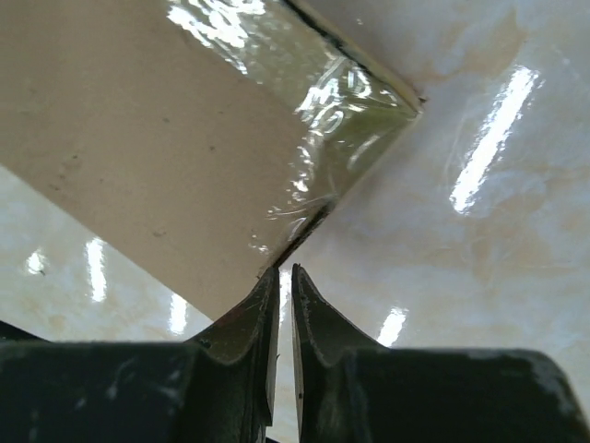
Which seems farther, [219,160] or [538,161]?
[219,160]

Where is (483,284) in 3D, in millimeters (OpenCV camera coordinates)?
(85, 27, 162)

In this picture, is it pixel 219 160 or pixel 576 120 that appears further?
pixel 219 160

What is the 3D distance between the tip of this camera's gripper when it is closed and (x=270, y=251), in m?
0.022

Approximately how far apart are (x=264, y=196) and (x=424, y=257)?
7.8 centimetres

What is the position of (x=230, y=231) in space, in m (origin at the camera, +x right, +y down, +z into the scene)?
(-0.030, 0.003, 0.170)

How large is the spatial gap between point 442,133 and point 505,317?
0.093 meters

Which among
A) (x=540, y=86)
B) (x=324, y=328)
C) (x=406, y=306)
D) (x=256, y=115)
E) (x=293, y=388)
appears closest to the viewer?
(x=324, y=328)

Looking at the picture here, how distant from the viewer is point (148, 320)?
9.49 inches

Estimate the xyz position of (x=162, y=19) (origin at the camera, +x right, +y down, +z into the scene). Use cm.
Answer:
(-5.3, -8.2, 14.3)

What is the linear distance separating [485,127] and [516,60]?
0.077 ft

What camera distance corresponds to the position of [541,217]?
0.142m

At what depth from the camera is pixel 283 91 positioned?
5.73 inches

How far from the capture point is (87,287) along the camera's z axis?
0.243 metres

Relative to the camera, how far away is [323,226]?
171mm

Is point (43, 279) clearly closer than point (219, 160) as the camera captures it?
No

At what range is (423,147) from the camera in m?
0.142

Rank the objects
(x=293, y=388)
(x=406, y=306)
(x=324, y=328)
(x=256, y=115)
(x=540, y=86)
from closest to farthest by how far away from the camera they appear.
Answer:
(x=324, y=328), (x=540, y=86), (x=256, y=115), (x=406, y=306), (x=293, y=388)

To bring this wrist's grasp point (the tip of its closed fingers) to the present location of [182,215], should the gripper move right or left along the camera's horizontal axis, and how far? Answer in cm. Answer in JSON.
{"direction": "left", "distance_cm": 5.1}

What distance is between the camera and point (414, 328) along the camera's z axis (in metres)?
0.184

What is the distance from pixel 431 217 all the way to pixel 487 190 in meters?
0.024

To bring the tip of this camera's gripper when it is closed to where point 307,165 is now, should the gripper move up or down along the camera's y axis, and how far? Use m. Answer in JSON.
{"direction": "up", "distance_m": 0.045}

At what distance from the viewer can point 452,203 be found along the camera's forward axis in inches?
5.86

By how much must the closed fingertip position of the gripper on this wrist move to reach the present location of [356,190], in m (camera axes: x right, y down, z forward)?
(0.030, -0.035, 0.009)

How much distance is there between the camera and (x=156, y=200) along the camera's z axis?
0.175 m

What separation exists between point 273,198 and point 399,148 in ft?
0.188

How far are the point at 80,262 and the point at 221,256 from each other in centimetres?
11.8
